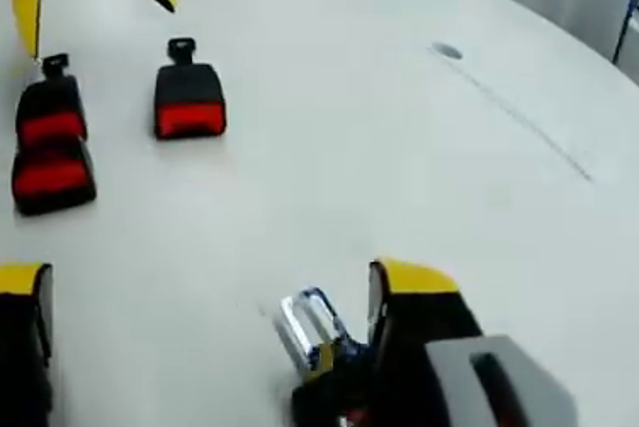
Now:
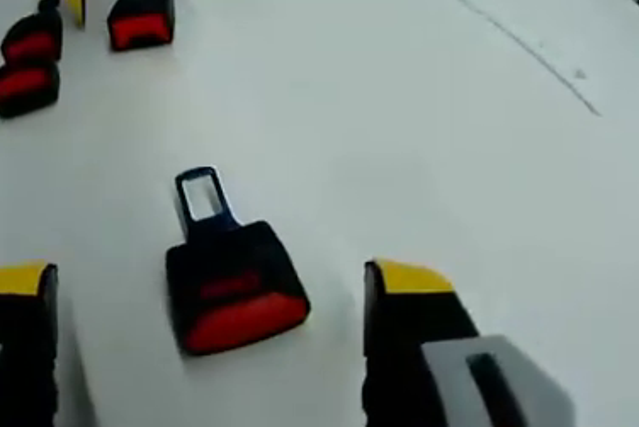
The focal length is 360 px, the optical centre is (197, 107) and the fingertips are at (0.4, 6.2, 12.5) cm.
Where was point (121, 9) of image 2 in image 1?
[164, 95]
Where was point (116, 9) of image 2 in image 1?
[159, 95]
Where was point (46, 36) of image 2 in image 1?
[72, 116]
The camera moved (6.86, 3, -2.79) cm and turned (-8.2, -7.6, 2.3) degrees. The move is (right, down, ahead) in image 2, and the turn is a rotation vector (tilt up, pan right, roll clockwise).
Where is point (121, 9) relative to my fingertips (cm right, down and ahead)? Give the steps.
Match in image 1: (164, 95)
Lens distortion: small
With the camera's turn undone = (164, 95) rotated by (8.2, 7.6, -2.3) degrees = (210, 43)
Disparity in x = 210 - 121 = 89 px
Pixels from centre = 210 - 197 = 13 px
Depth = (focal length * move right - pixels from centre * move ahead) / disparity = (360 * 6.86 - 13 * (-2.79)) / 89 = (2469.6 - (-36.27)) / 89 = 2505.87 / 89 = 28.2 cm
Right of the camera: about -6.2 cm
Down from the camera: about -8.0 cm
Offset = (right, down, depth) - fingertips = (-6.2, -8.0, 28.2) - (0.4, 6.2, 12.5) = (-6.6, -14.2, 15.7) cm
Between the fingers? no
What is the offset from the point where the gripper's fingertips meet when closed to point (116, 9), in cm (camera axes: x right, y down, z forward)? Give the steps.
Match in image 1: (159, 95)
Lens distortion: small
With the camera's turn undone = (159, 95) rotated by (8.2, 7.6, -2.3) degrees = (205, 44)
Disparity in x = 205 - 116 = 89 px
Pixels from centre = 205 - 197 = 8 px
Depth = (focal length * move right - pixels from centre * move ahead) / disparity = (360 * 6.86 - 8 * (-2.79)) / 89 = (2469.6 - (-22.32)) / 89 = 2491.92 / 89 = 28.0 cm
Right of the camera: about -6.6 cm
Down from the camera: about -8.0 cm
Offset = (right, down, depth) - fingertips = (-6.6, -8.0, 28.0) - (0.4, 6.2, 12.5) = (-7.0, -14.2, 15.5) cm
Between the fingers? no
